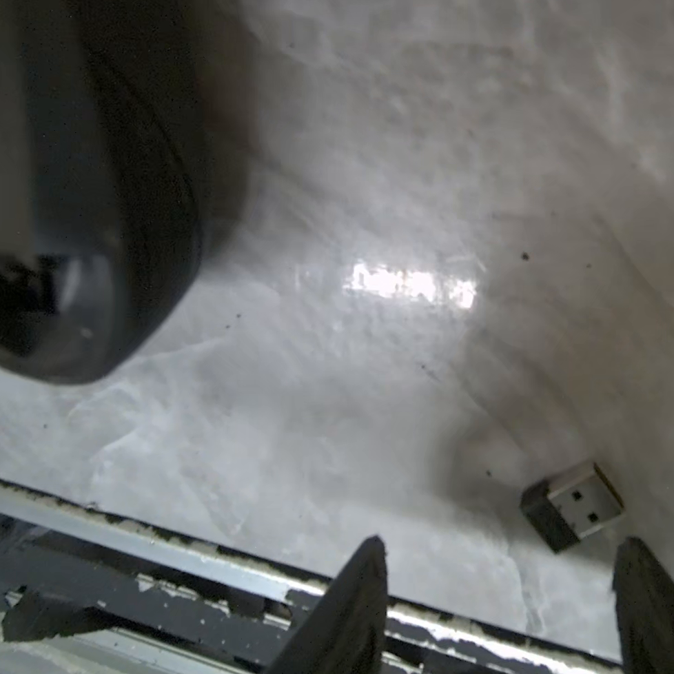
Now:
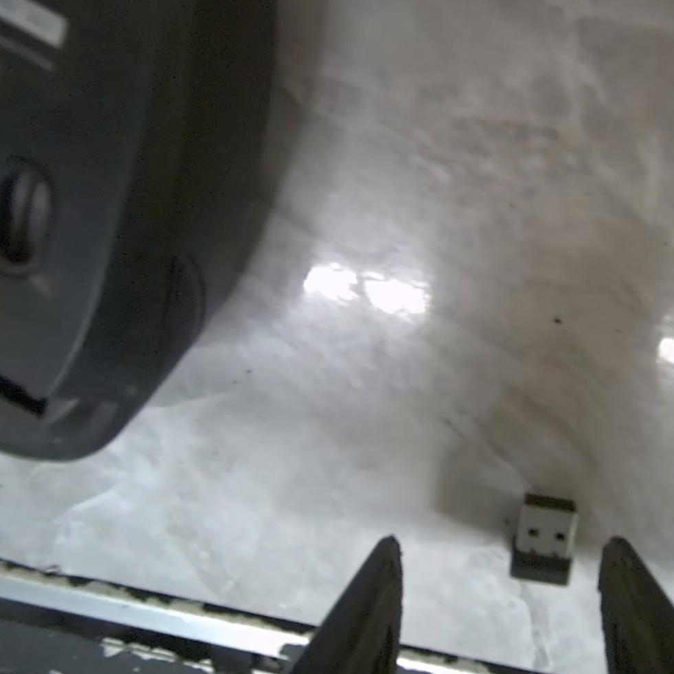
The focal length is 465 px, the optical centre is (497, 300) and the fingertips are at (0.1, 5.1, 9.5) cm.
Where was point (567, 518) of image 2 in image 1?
[550, 473]
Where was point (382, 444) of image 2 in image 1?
[363, 389]
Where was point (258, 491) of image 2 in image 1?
[255, 436]
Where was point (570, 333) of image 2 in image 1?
[539, 269]
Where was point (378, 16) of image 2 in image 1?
out of view
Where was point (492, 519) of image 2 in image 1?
[474, 471]
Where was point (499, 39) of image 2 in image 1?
out of view
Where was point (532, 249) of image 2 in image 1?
[494, 179]
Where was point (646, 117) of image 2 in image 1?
[602, 25]
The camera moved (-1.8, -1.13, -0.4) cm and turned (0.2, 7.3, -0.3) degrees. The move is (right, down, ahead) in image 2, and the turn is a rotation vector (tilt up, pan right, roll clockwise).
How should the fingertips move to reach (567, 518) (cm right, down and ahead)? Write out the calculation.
Match in image 1: (550, 473)
Lens distortion: small
With the camera's turn undone = (550, 473) rotated by (-0.2, -7.3, 0.3) degrees = (490, 474)
Shift in x = 490 - 567 = -77 px
Pixels from centre = 490 - 497 = -7 px
Depth = (focal length × move right - pixels from centre × move ahead) / shift = (465 × (-1.8) - (-7) × (-0.4)) / (-77) = (-837 - 2.8) / (-77) = -839.8 / (-77) = 10.9 cm
Right of the camera ≈ 1.6 cm
Down from the camera ≈ 4.8 cm
From the fingertips = (right, down, depth) - fingertips = (1.6, 4.8, 10.9) - (0.1, 5.1, 9.5) = (1.5, -0.3, 1.4) cm
Is that point where the fingertips would close? maybe
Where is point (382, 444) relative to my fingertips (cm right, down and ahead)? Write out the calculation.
Match in image 1: (363, 389)
Lens distortion: small
With the camera's turn undone = (363, 389) rotated by (-0.2, -7.3, 0.3) degrees = (295, 394)
Shift in x = 295 - 382 = -87 px
Pixels from centre = 295 - 497 = -202 px
Depth = (focal length × move right - pixels from centre × move ahead) / shift = (465 × (-1.8) - (-202) × (-0.4)) / (-87) = (-837 - 80.8) / (-87) = -917.8 / (-87) = 10.5 cm
Right of the camera ≈ -2.6 cm
Down from the camera ≈ 3.1 cm
From the fingertips = (right, down, depth) - fingertips = (-2.6, 3.1, 10.5) - (0.1, 5.1, 9.5) = (-2.7, -2.0, 1.0) cm
Is that point where the fingertips would close? no
